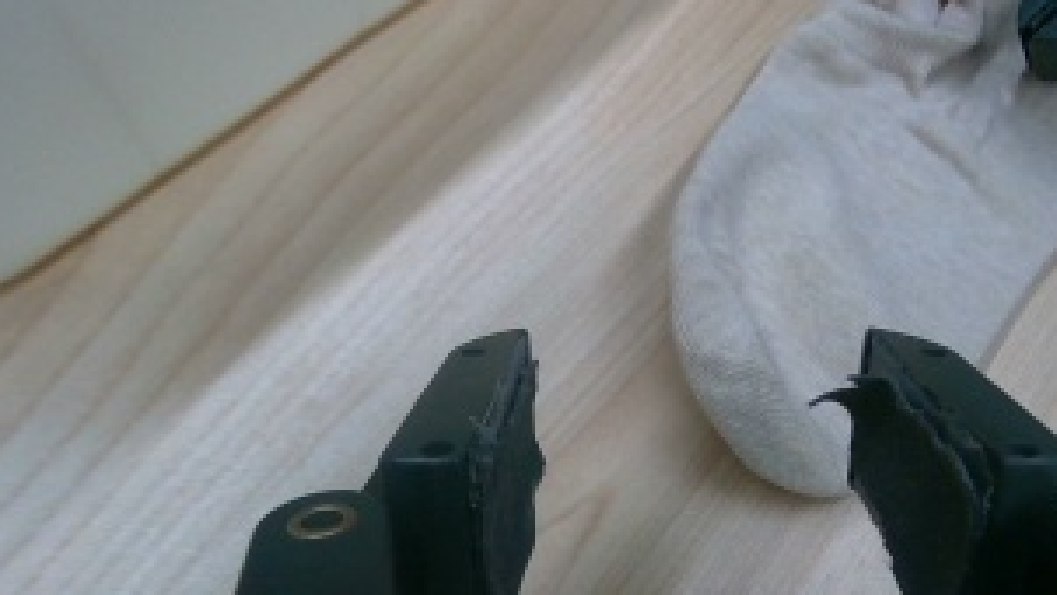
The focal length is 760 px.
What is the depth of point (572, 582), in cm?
14.5
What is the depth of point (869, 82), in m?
0.203
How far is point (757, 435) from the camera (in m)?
0.144
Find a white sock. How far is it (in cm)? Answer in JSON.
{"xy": [897, 162], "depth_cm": 19.4}
